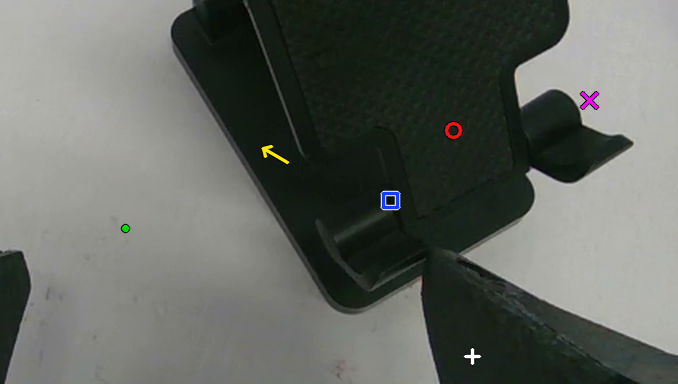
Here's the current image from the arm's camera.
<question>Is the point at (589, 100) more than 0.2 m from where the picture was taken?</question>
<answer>Yes</answer>
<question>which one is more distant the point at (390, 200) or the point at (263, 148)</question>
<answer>The point at (263, 148)</answer>
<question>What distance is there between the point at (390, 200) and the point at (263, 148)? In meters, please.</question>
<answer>Approx. 0.063 m</answer>
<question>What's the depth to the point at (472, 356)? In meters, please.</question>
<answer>Approx. 0.124 m</answer>
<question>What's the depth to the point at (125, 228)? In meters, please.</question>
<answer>Approx. 0.219 m</answer>
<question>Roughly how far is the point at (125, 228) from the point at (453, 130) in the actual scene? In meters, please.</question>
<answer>Approx. 0.111 m</answer>
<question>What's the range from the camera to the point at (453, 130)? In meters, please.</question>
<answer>Approx. 0.170 m</answer>
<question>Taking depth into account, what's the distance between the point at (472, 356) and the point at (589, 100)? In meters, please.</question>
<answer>Approx. 0.149 m</answer>
